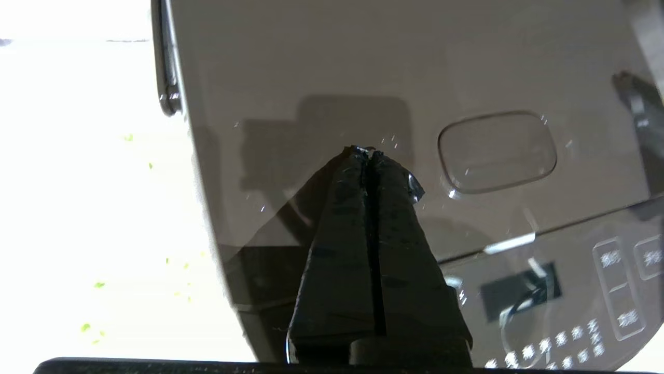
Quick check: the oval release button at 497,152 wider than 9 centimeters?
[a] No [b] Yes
a
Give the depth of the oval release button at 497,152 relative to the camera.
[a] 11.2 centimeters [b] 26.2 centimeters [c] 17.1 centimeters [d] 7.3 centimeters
c
